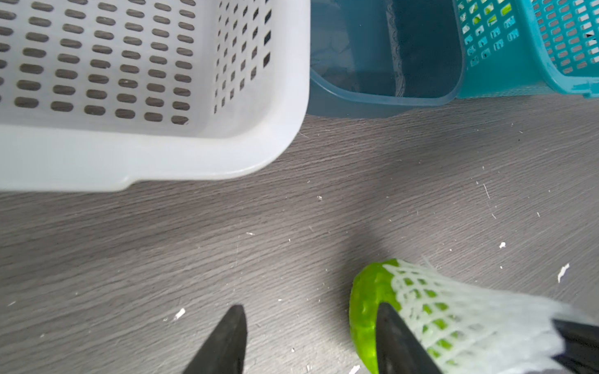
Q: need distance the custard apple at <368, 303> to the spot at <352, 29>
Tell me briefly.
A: ~22.2 centimeters
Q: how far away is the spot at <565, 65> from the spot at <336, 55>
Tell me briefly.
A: That's roughly 33.9 centimeters.
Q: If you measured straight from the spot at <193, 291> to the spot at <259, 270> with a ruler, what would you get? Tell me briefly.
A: My estimate is 4.4 centimeters.
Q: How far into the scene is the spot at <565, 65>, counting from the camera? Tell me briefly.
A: 34.6 centimeters, roughly.
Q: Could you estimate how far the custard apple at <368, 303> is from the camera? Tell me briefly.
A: The depth is 18.4 centimeters.
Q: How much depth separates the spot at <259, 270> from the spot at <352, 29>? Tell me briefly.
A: Roughly 5.2 centimeters.
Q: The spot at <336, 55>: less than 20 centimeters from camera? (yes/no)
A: no
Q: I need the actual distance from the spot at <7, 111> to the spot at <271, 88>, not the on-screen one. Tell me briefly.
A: About 15.8 centimeters apart.
